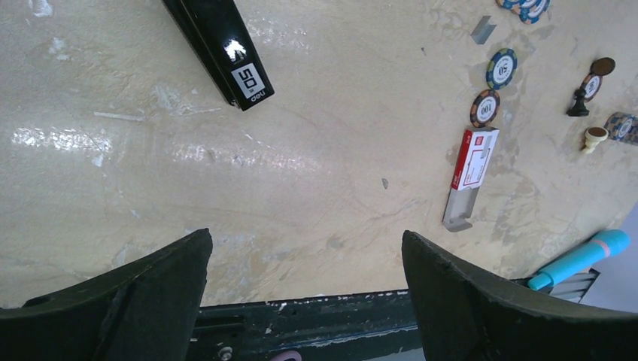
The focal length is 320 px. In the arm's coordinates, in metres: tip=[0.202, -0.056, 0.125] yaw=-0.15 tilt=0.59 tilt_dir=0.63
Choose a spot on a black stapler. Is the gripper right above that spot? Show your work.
Black stapler: at (209, 20)
Spot straight below the gripper: (245, 153)
Offset right in the picture ≈ -0.022 m
Offset up in the picture ≈ 0.090 m
Picture right, in the arm's axes = (cos(yaw), sin(yaw)) = (cos(-0.15), sin(-0.15)) = (0.989, -0.149)
Picture up, in the arm's axes = (-sin(yaw), cos(yaw)) = (0.149, 0.989)
Move = offset right × picture right + offset up × picture up = -0.022 × (0.989, -0.149) + 0.090 × (0.149, 0.989) = (-0.008, 0.092) m
Goal = tip + move = (0.202, -0.056) + (-0.008, 0.092) = (0.194, 0.036) m
Length of the move = √((-0.008)² + 0.092²) = 0.092 m
Lined up (within 0.02 m)? 0.092 ≥ 0.02, so no
